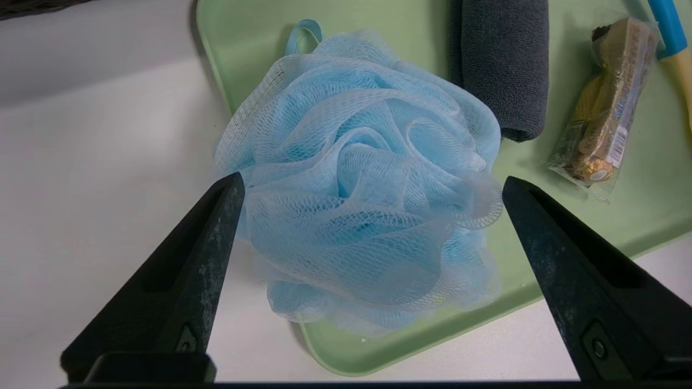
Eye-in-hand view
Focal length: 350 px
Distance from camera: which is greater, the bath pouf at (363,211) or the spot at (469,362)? The spot at (469,362)
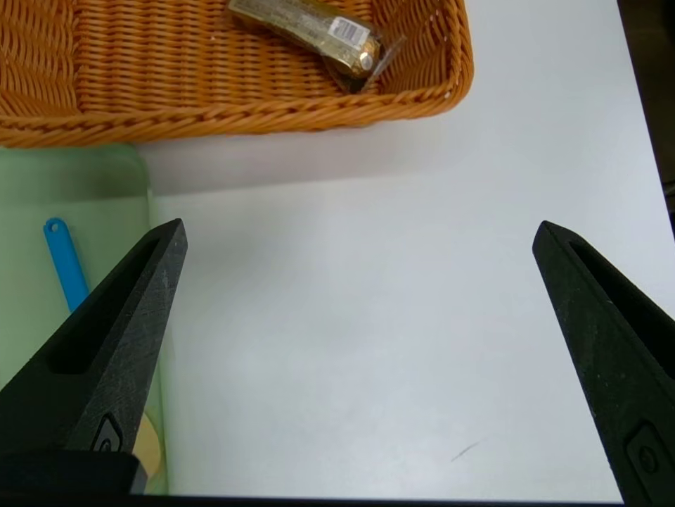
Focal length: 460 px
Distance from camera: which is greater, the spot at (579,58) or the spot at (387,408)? The spot at (579,58)
